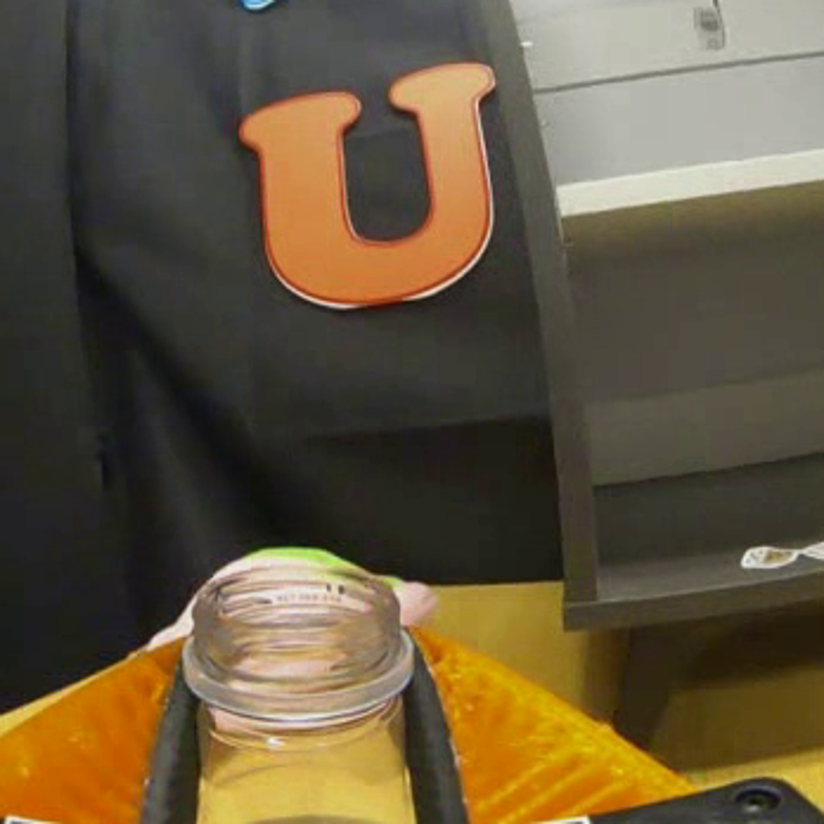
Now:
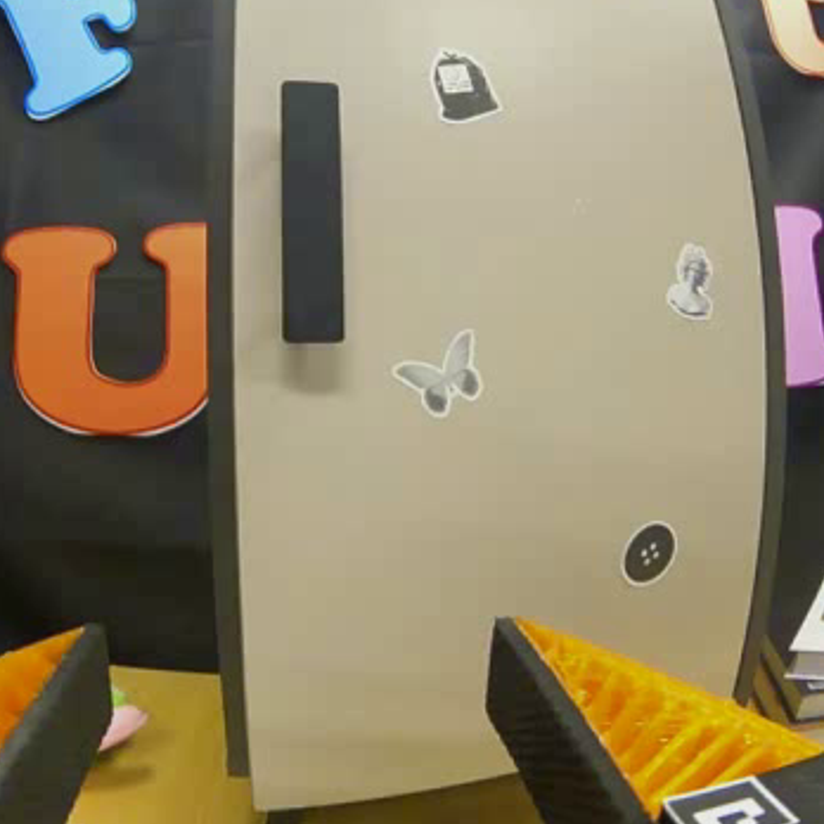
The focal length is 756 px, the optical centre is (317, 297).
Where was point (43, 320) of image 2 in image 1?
[292, 193]
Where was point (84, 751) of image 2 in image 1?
on the gripper
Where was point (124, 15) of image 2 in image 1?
out of view
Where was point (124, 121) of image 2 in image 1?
out of view
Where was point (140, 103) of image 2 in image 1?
out of view
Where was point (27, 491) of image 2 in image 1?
[293, 384]
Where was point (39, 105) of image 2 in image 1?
out of view
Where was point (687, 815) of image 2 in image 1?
on the gripper
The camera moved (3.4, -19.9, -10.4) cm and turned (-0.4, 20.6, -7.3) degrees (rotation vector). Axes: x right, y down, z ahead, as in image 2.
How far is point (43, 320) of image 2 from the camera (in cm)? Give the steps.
In image 1: (292, 193)
Lens distortion: too large to triangulate
Depth by eye ≈ 91.7 cm
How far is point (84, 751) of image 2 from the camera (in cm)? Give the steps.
In image 1: it moves with the camera, so can't triangulate
Depth by eye ≈ 11.3 cm
